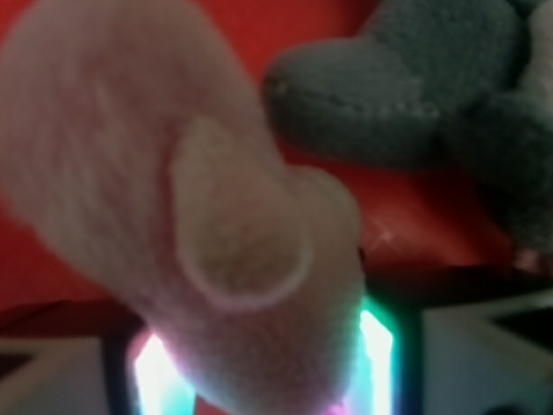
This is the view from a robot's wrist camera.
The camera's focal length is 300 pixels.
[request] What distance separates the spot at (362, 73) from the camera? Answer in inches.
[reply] ~2.6 in
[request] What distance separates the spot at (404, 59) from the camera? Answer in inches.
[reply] ~2.6 in
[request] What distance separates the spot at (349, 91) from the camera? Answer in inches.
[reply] ~2.5 in
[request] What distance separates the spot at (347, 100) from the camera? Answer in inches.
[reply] ~2.5 in
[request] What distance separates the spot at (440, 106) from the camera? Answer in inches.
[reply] ~2.5 in
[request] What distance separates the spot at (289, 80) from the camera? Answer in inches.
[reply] ~2.6 in
